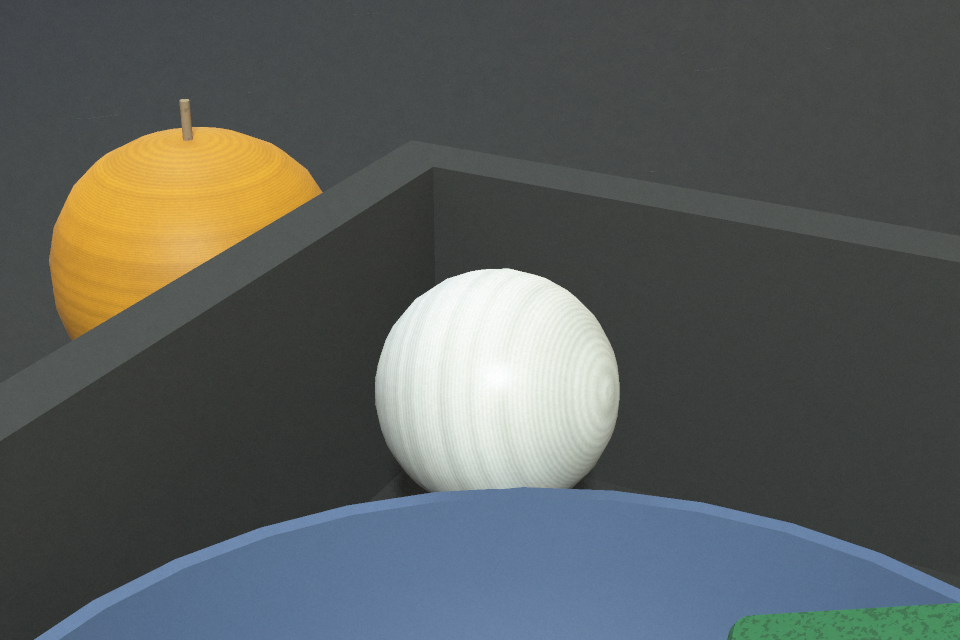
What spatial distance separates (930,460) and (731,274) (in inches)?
2.24

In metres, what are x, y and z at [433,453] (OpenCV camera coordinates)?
(-0.008, 0.022, 0.251)

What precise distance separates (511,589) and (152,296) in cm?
9.0

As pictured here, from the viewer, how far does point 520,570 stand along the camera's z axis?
25.2 cm

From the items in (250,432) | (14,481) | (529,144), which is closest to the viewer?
(14,481)

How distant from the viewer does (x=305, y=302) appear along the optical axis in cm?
31.1

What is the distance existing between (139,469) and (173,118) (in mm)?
366

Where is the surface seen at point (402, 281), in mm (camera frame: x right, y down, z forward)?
(-18, -9, 347)

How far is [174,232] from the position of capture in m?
0.361

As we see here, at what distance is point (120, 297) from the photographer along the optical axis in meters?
0.363

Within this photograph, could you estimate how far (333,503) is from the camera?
0.339m

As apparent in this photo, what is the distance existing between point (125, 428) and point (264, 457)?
4.8 cm

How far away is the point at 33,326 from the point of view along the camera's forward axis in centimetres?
44.5

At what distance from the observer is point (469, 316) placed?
250 mm

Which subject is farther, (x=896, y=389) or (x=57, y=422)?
(x=896, y=389)

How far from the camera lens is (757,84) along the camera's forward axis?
2.147ft

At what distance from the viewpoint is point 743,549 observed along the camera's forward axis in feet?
0.798

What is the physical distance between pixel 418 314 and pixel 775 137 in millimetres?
366

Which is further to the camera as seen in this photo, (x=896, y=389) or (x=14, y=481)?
(x=896, y=389)

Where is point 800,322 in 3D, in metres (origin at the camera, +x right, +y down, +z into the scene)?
(0.068, 0.001, 0.321)

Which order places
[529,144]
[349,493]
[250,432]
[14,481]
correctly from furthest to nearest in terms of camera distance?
[529,144]
[349,493]
[250,432]
[14,481]

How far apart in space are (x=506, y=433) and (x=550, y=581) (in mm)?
27
